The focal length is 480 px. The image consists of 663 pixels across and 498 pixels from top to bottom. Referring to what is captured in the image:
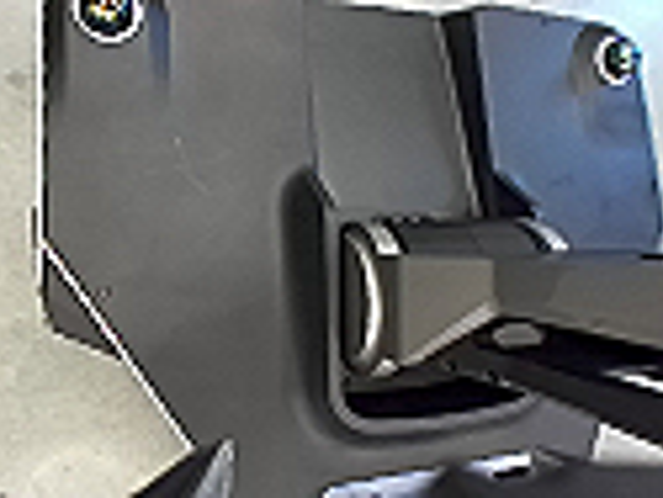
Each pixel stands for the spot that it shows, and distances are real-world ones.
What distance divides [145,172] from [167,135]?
0.037 meters

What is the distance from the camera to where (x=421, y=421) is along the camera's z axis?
1.343 ft

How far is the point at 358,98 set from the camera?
50.1 centimetres

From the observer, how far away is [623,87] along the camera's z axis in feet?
1.906

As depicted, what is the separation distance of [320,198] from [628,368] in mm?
237

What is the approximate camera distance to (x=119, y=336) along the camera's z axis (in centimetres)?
36.5

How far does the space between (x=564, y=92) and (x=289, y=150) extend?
1.087ft

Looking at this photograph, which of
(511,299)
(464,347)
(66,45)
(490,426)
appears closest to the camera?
(511,299)

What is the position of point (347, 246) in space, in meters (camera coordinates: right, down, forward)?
(0.012, -0.002, 0.373)

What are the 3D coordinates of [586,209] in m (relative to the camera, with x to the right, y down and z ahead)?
(0.275, -0.043, 0.544)

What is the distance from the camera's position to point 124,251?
375 millimetres

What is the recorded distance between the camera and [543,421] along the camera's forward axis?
1.610ft

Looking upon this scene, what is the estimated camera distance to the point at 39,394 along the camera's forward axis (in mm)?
631

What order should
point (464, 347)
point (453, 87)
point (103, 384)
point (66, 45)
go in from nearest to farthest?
point (464, 347) → point (66, 45) → point (453, 87) → point (103, 384)

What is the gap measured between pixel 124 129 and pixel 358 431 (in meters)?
0.319

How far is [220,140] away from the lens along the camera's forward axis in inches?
16.04

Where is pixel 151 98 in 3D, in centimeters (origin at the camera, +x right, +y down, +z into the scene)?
(-15.1, -12.7, 39.2)

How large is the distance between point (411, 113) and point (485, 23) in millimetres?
125

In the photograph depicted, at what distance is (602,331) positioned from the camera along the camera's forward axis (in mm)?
220

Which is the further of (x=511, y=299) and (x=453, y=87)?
(x=453, y=87)

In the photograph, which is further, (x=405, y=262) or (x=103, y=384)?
(x=103, y=384)

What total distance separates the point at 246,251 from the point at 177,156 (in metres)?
0.099

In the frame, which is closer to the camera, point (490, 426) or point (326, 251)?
point (326, 251)
